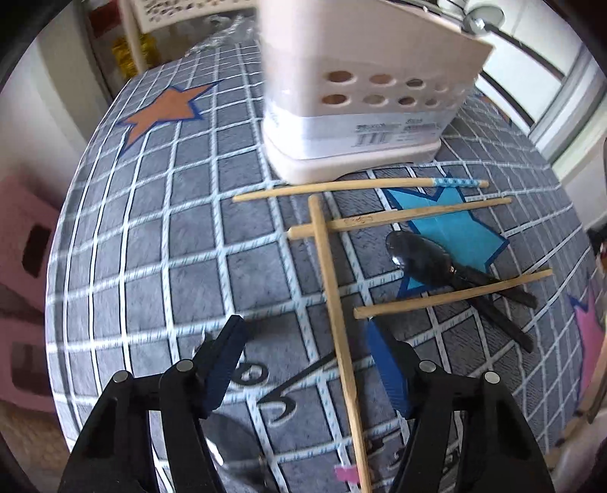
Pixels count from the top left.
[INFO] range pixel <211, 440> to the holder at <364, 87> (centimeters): 20.7
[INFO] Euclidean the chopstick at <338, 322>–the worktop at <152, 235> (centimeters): 13.6
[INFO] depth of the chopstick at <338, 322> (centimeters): 12.2
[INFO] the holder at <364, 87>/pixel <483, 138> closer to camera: holder at <364, 87>
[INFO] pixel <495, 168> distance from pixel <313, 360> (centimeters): 28.1
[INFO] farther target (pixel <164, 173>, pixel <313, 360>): pixel <164, 173>
